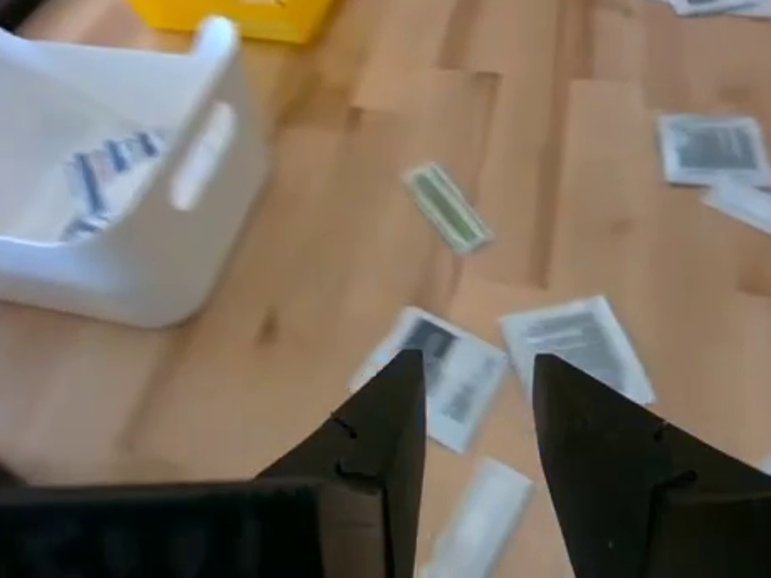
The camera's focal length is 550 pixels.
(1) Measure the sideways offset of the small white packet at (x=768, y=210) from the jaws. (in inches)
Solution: 6.3 in right
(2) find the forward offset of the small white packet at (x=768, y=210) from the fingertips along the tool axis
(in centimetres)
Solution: ~17.7 cm
